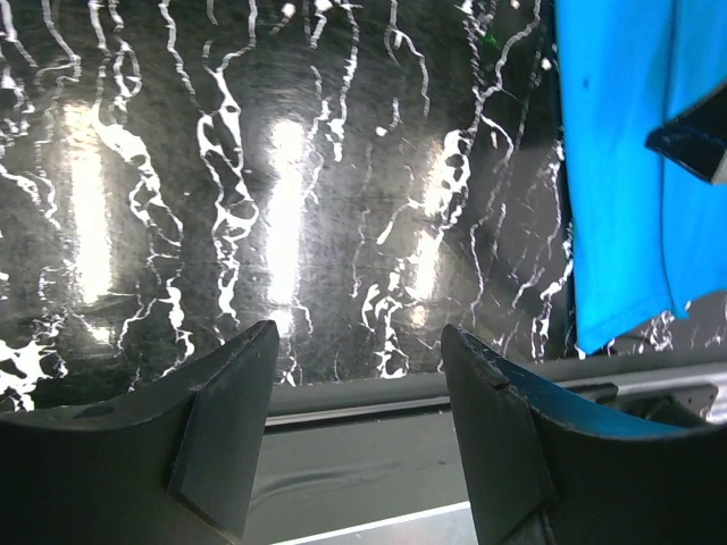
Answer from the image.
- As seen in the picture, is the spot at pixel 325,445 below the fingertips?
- Yes.
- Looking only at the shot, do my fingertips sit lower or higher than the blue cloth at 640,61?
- Lower.
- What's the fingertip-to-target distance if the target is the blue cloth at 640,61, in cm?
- 34.6 centimeters.
